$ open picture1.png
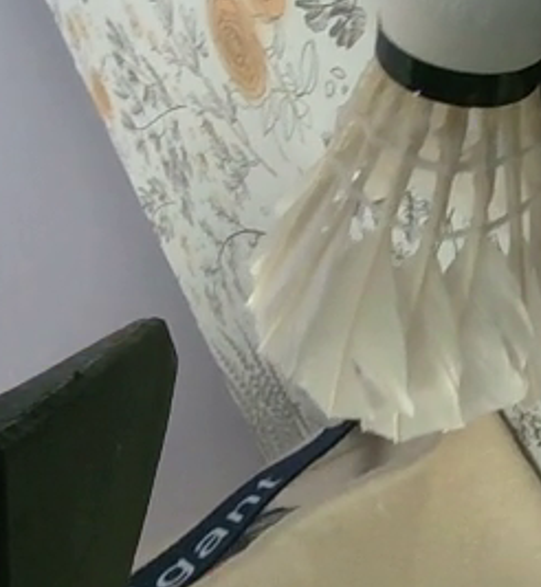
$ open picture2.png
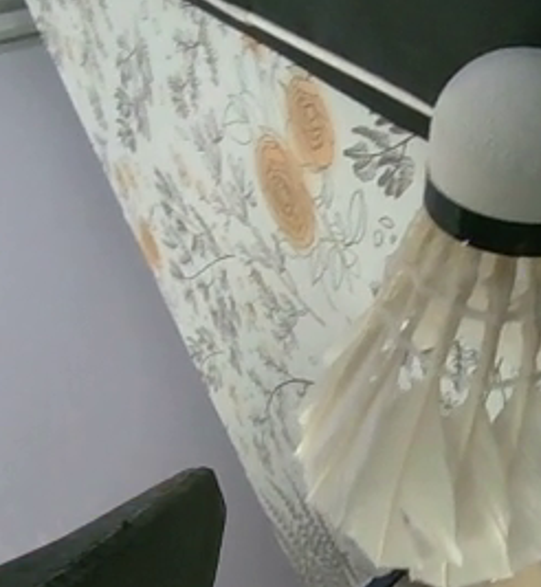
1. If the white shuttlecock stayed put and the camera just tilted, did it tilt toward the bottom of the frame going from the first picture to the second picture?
No
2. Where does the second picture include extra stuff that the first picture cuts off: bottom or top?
Top
